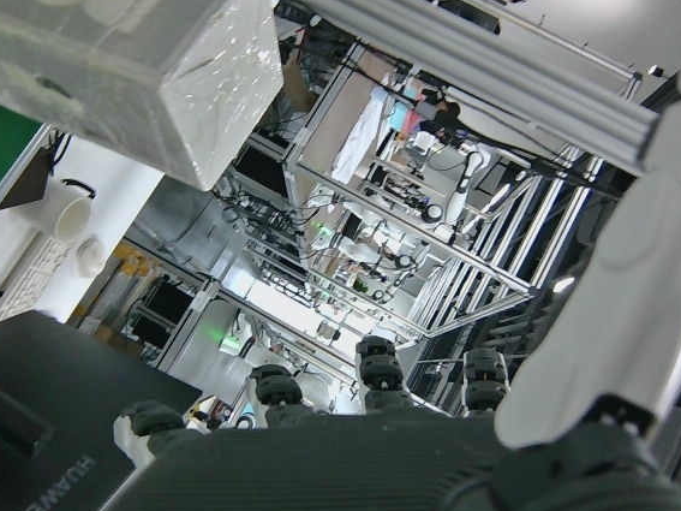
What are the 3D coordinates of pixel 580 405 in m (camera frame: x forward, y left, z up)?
(0.090, -0.039, -0.024)

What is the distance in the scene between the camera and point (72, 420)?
66.9cm

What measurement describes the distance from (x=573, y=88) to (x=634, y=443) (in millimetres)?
591

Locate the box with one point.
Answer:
(126, 54)

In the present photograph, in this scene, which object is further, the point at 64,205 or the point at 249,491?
the point at 64,205

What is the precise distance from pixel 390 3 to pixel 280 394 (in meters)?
0.490

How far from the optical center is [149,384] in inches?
30.38

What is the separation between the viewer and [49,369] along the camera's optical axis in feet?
2.363

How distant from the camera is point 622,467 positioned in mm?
83

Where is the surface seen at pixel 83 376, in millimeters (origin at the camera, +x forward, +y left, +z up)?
(735, 343, -162)

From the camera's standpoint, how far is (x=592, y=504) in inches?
3.16

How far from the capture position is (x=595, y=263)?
9.7 cm

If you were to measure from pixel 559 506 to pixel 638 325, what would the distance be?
0.100 ft

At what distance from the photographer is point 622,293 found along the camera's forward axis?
0.090 m

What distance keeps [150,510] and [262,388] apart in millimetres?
128

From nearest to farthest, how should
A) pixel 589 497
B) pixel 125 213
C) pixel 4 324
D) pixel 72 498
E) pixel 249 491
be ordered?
pixel 589 497 → pixel 249 491 → pixel 72 498 → pixel 4 324 → pixel 125 213

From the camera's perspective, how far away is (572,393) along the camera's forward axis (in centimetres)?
9.2

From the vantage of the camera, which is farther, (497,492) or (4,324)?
(4,324)
